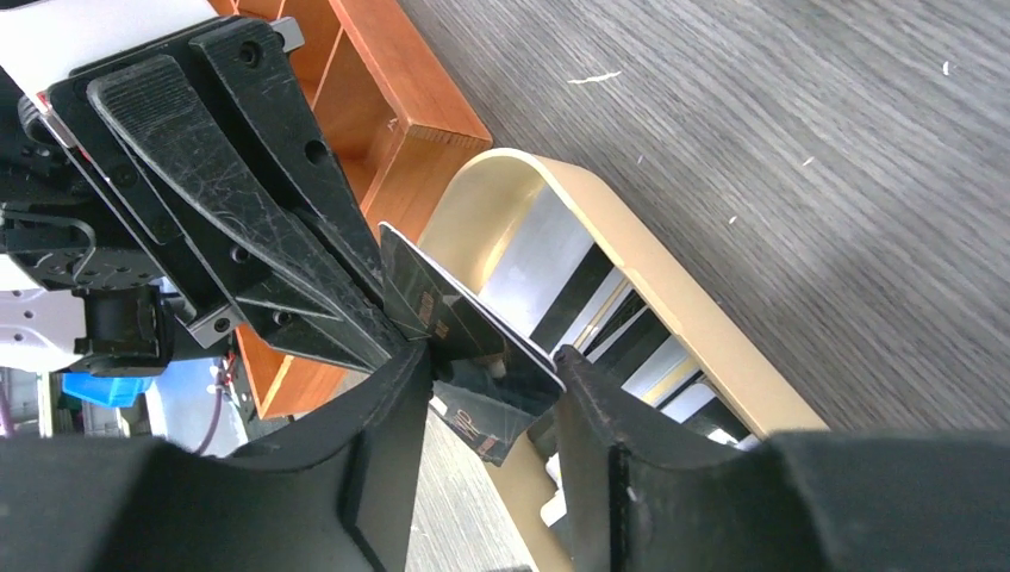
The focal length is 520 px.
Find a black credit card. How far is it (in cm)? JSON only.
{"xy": [499, 387], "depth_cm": 13.2}
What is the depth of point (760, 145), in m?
0.16
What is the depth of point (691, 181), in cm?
18.0
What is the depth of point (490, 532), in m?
0.26
